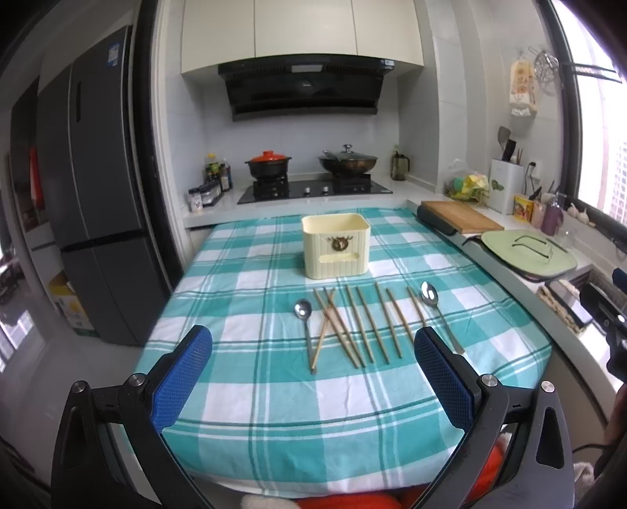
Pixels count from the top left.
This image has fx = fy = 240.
Taking 160 cm as the threshold, is pixel <437, 211> beyond it from the camera? Return a boolean.
Answer:
false
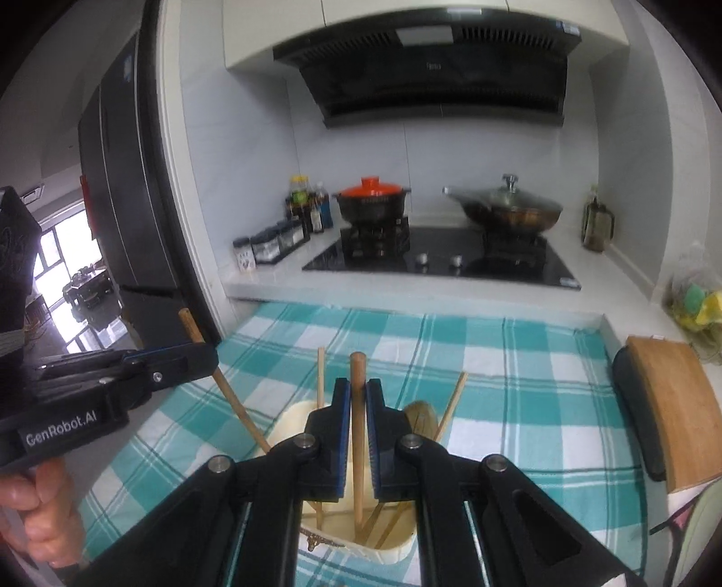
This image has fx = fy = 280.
Taking 100 cm as the threshold, is pixel <366, 328> beyond it from the camera? Return a boolean.
Answer:
false
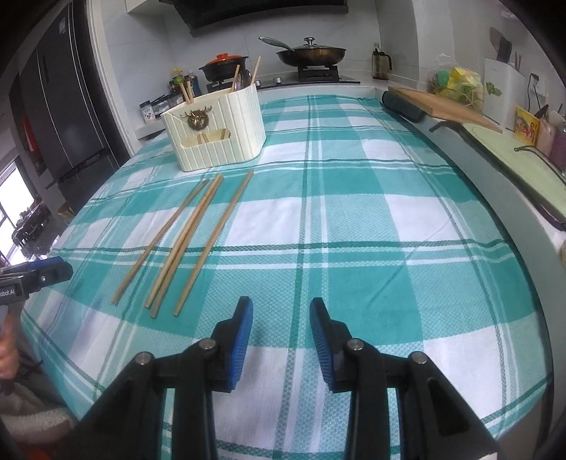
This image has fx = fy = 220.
Taking 10 cm as the threshold, is pixel <227, 107> beyond it from the camera? Return a boolean.
Answer:
true
